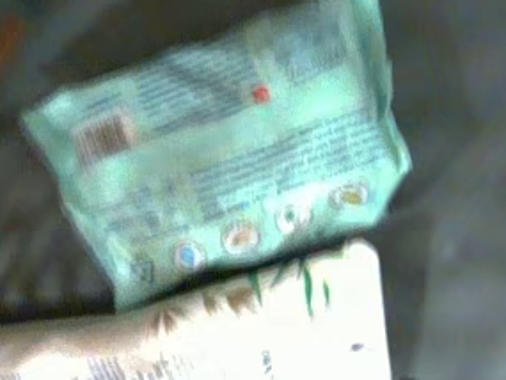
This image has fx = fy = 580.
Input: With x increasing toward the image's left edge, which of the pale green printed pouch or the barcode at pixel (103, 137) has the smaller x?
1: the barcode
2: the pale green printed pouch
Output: 2: the pale green printed pouch
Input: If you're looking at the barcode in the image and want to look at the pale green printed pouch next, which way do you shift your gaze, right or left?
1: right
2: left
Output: 1: right
